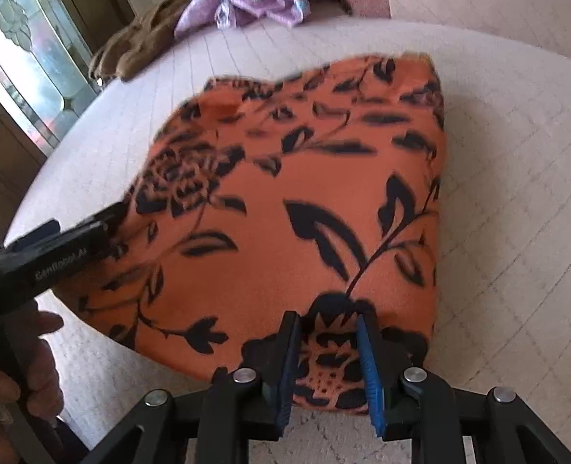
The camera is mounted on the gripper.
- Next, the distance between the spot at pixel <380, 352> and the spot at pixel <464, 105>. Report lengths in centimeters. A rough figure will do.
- Approximately 26 cm.
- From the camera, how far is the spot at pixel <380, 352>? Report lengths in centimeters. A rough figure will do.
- 9 cm, roughly.
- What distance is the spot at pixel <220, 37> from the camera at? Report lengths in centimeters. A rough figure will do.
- Maybe 47 cm.
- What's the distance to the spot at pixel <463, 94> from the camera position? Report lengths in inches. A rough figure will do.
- Looks like 10 in.
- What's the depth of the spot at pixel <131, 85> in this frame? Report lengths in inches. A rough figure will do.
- 20 in.
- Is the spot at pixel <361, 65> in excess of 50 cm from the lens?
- no
